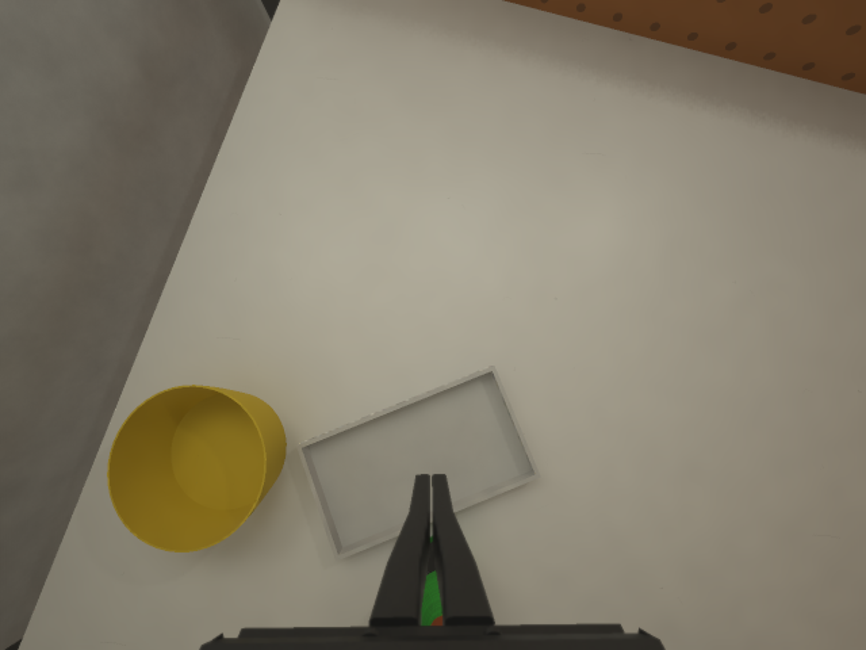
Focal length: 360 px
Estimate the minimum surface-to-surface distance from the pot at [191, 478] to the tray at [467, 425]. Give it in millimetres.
16 mm

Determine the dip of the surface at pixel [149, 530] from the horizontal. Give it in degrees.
82°

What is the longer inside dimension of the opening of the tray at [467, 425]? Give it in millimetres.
236 mm

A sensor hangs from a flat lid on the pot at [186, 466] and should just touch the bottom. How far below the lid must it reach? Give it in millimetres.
67 mm

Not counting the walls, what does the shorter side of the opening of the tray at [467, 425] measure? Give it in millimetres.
124 mm

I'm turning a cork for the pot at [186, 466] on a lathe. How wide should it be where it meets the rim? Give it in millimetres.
157 mm

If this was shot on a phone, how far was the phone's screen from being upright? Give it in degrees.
84°

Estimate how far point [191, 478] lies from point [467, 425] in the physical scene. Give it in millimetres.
331 mm

